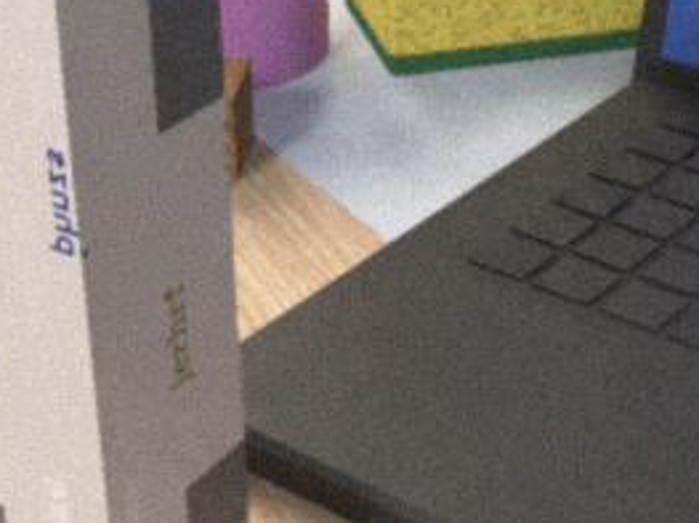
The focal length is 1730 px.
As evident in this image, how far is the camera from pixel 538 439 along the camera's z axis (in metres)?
0.367

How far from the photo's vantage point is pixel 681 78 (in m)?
0.511

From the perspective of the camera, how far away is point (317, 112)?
53.1cm

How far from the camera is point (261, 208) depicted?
482mm

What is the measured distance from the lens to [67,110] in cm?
24.9

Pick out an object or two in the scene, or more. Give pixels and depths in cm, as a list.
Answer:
- box [41, 128]: 25.4 cm

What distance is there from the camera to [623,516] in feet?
1.132
